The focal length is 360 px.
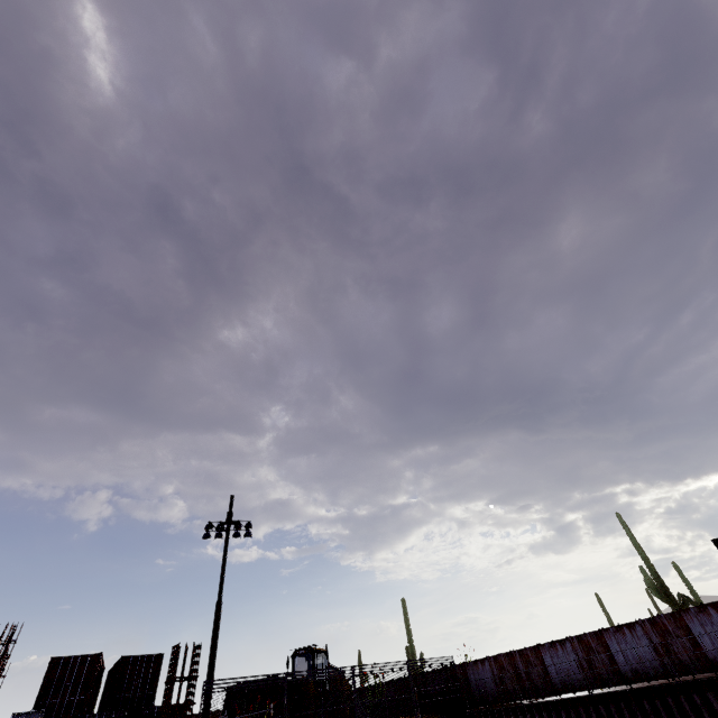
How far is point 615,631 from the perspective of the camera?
1873 centimetres

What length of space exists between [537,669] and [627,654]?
532cm

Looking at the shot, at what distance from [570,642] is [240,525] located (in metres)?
20.1

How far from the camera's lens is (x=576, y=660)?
19.6 m

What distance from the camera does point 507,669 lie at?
876 inches

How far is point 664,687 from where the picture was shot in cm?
1498

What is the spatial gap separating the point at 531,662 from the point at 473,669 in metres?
4.46

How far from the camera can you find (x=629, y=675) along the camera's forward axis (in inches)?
698

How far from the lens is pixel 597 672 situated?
61.5 ft

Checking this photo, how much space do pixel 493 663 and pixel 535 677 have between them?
2887 millimetres

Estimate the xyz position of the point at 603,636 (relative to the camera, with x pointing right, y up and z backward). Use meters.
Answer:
(12.95, -14.73, -19.05)

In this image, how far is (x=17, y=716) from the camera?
1661 centimetres

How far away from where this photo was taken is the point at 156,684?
22234mm

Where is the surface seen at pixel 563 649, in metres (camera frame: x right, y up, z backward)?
(11.55, -16.36, -20.25)

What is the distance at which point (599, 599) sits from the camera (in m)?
41.4

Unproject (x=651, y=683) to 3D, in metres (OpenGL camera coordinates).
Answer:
(14.27, -15.86, -17.53)

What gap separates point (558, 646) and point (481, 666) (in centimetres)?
584
